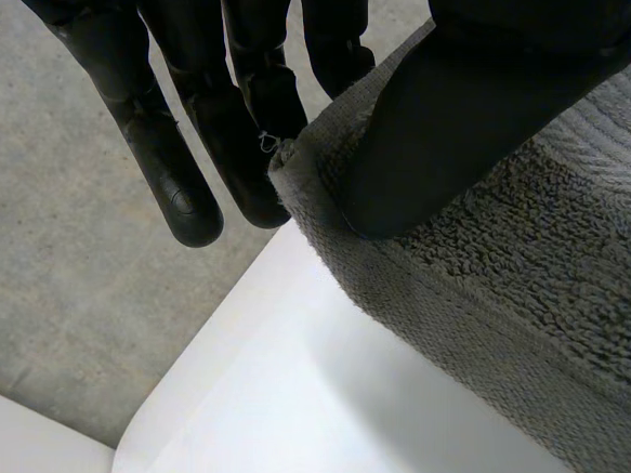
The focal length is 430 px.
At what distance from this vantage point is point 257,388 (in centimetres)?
33.5

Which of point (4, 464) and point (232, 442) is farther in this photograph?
point (4, 464)

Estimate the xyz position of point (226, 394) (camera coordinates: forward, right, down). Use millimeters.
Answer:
(370, -77, 138)

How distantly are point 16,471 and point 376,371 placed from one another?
15.52 inches

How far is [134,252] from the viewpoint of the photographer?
0.518 m

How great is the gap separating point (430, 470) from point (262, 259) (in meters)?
0.387

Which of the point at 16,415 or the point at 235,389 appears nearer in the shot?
the point at 235,389

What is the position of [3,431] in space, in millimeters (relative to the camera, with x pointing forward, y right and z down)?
(440, -323, 202)

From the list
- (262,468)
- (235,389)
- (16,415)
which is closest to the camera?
(262,468)

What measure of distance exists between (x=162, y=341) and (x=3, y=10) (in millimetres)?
408

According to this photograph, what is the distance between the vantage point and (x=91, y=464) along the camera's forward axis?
478 millimetres

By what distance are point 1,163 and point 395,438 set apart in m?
0.492

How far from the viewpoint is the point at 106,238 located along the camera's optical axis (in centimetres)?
50.5

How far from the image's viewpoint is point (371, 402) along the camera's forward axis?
9.02 inches

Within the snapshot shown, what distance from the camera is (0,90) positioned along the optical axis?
1.474ft

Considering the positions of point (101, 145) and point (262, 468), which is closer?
point (262, 468)

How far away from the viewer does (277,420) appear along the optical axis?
0.935ft

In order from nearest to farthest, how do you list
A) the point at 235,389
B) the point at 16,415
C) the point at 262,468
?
the point at 262,468, the point at 235,389, the point at 16,415

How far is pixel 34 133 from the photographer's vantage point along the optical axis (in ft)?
1.526

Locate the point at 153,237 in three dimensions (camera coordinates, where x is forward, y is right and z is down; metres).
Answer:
(0.523, -0.200, 0.001)

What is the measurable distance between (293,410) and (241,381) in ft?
0.322

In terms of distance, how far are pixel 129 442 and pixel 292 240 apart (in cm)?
30.5

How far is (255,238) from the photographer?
1.853ft
